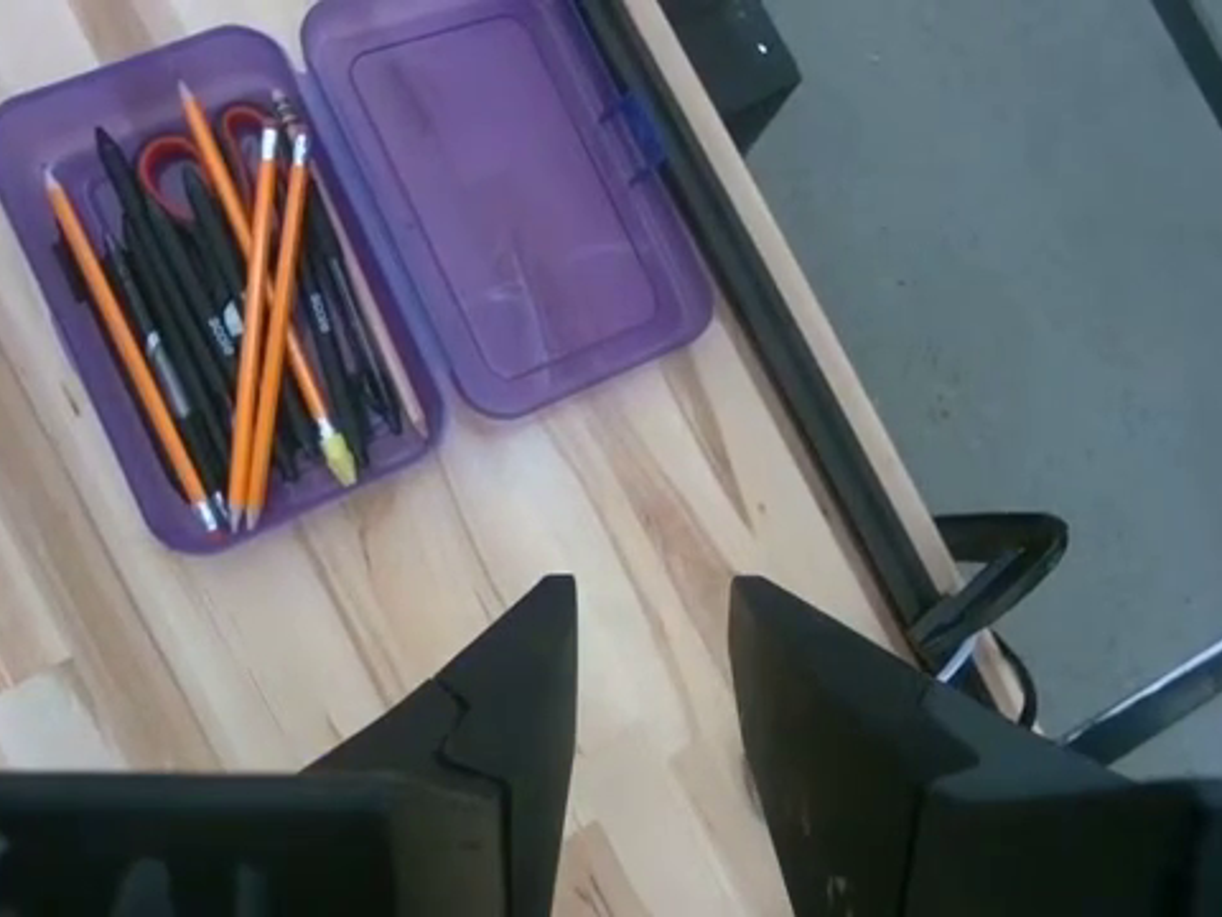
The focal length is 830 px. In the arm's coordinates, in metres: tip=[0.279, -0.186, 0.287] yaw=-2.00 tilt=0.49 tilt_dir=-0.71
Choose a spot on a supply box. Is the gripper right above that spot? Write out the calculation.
Supply box: at (525, 255)
Going straight down, the gripper lands at: (514, 567)
Gap right in the image ≈ 0.003 m
Gap up in the image ≈ 0.157 m
Image right, in the arm's axes = (cos(yaw), sin(yaw)) = (cos(-2.00), sin(-2.00)) = (-0.416, -0.909)
Image up, in the arm's axes = (-sin(yaw), cos(yaw)) = (0.909, -0.416)
Move = gap right · image right + gap up · image up = 0.003 · (-0.416, -0.909) + 0.157 · (0.909, -0.416) = (0.141, -0.068) m
Target = tip + move = (0.279, -0.186) + (0.141, -0.068) = (0.420, -0.254) m
Distance to move = √(0.141² + (-0.068)²) = 0.157 m
Lined up (within 0.02 m)? 0.157 ≥ 0.02, so no
